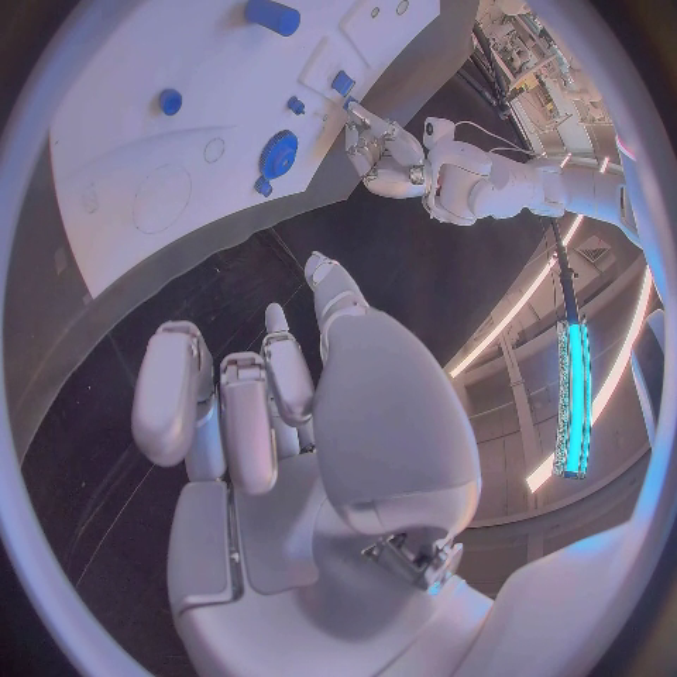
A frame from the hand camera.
Could you tell me how far apart the surface at (247,316) and the surface at (384,217) really are? Roughly is fine. Answer in a sentence. The distance is about 0.76m.
For this image, determine the depth of the surface at (481,444). Roughly is fine. Tell me briefly. Around 2.03m.
Find the depth of the surface at (332,248). Roughly is fine. Tell me briefly. Around 0.97m.
When you look at this picture and think about how far things are from the camera, which would you say is nearer, the surface at (384,217) or the surface at (205,158)? Answer in a sentence. The surface at (205,158) is closest.
